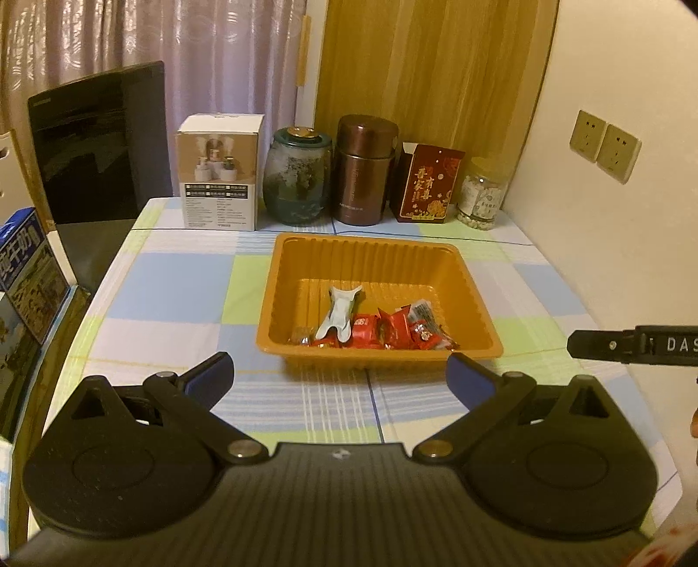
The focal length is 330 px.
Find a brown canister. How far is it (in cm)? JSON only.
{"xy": [367, 140], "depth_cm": 52.7}
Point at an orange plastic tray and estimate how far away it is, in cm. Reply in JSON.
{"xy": [396, 272], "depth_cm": 49.4}
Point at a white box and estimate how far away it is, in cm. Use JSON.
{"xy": [219, 172], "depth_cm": 48.2}
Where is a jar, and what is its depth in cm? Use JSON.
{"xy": [299, 158], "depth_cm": 51.3}
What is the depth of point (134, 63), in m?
0.990
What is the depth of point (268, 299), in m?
0.359
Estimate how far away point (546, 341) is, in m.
0.440
